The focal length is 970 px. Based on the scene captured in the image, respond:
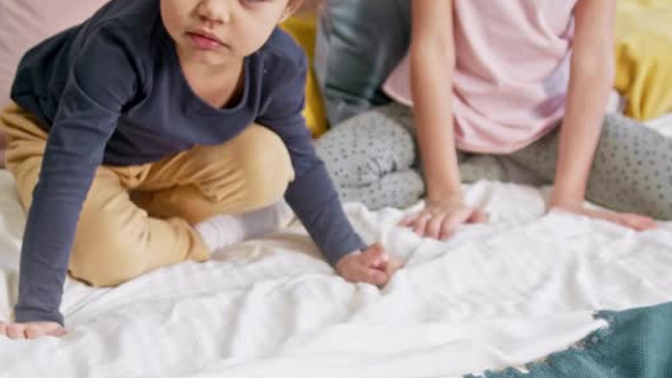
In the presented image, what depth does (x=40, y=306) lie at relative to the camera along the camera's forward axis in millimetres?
936

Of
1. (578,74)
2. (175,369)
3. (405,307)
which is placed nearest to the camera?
(175,369)

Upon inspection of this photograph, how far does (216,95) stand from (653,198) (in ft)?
2.08

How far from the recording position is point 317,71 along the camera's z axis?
154cm

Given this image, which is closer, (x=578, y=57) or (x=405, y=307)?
(x=405, y=307)

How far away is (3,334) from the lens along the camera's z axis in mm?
901

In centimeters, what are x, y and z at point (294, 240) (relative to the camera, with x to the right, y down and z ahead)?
(-5, 6, 123)

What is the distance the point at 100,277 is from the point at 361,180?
1.43ft

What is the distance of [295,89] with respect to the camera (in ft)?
3.66

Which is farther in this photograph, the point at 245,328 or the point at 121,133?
the point at 121,133

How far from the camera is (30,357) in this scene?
85cm

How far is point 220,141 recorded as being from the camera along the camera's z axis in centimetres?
113

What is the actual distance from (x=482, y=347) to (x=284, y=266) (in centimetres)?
31

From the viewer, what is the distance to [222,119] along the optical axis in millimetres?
1085

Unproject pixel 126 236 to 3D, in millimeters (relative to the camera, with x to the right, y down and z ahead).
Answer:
(-231, 52, 1067)

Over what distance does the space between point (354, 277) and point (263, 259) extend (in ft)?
0.38

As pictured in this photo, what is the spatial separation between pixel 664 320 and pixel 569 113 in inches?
20.5

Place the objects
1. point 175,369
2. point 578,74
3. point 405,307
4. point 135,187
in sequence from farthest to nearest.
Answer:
point 578,74
point 135,187
point 405,307
point 175,369

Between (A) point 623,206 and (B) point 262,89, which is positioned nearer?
(B) point 262,89

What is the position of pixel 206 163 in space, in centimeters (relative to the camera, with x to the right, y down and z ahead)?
(-16, -3, 116)

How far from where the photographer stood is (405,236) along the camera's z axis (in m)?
1.21

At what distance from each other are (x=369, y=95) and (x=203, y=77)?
519 mm

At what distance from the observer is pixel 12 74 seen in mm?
1372
